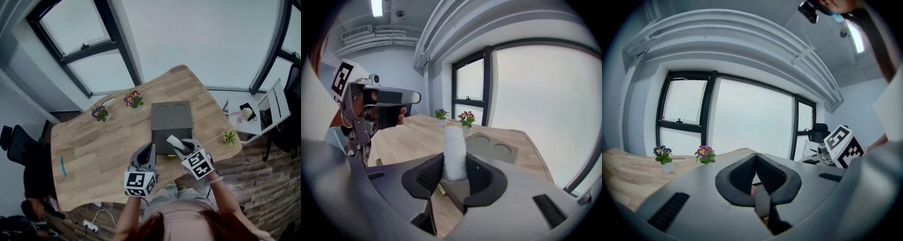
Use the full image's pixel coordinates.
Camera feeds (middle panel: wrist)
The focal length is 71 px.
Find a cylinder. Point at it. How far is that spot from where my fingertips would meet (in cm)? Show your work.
Where the fingertips would meet: pixel (449, 153), depth: about 10.7 cm
Cylinder: pixel (454, 150), depth: about 10.2 cm
Forward = object depth - fingertip depth = 10.2 - 10.7 = -0.5 cm
Right of the fingertips: about 0.7 cm
Down from the fingertips: about -0.7 cm
Straight-line distance = sqrt(forward^2 + right^2 + down^2) = sqrt((-0.5)^2 + 0.7^2 + (-0.7)^2) = 1.1 cm
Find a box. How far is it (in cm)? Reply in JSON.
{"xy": [491, 147], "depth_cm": 27.8}
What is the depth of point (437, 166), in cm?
8.1
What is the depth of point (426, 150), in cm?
32.3
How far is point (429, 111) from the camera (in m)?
2.042
